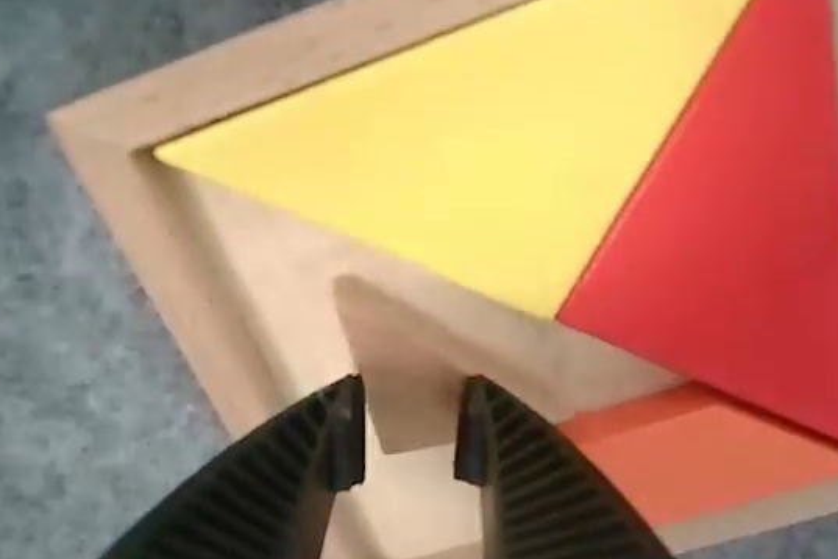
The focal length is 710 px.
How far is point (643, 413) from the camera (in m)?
0.14
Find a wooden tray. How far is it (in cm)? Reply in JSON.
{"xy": [276, 305], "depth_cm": 12.9}
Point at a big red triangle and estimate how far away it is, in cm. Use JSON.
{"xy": [720, 278], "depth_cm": 12.2}
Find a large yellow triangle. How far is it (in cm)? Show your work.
Pixel: (481, 153)
Endpoints: (474, 25), (574, 283)
Size in the image = √((574 − 474)² + (283 − 25)²) = 277 px
Real size ≈ 4.5 cm
Distance = focal length × real size ÷ size in the image = 710 × 4.5 ÷ 277 = 11.5 cm
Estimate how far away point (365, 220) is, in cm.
11.4
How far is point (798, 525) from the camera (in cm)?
15.8
